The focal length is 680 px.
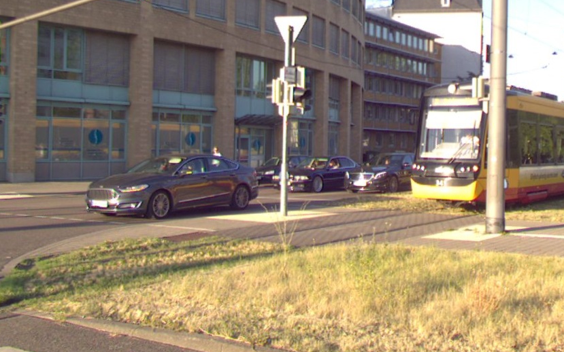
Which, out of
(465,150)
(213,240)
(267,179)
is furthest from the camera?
(267,179)

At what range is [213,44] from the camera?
36.5 meters

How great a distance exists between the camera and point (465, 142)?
1765 centimetres

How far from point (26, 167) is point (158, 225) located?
18.8 m

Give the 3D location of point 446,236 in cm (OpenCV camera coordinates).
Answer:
(281, 100, 1142)

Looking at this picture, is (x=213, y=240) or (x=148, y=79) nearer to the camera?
(x=213, y=240)

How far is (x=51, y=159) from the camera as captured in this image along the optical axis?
1233 inches

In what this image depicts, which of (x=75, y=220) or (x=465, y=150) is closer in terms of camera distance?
(x=75, y=220)

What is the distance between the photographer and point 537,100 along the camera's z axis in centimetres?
1917

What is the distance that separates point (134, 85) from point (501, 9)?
23645mm

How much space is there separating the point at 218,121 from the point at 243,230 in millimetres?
25315

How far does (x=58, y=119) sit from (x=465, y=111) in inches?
798

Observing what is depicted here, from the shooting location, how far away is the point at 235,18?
37831 millimetres

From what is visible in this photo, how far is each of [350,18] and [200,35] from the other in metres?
19.4

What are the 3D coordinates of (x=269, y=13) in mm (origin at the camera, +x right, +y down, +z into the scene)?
(-737, -9475, 40399)

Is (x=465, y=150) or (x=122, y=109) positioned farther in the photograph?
(x=122, y=109)

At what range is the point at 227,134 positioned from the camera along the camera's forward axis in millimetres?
37455

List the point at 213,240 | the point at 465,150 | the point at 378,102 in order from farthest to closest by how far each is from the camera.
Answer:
1. the point at 378,102
2. the point at 465,150
3. the point at 213,240

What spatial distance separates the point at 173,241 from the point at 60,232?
7.99ft

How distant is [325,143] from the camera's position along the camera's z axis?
47.0m

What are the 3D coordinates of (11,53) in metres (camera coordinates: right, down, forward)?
(-11.41, -5.10, 30.00)

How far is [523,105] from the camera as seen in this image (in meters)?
12.5

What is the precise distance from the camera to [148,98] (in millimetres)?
33609
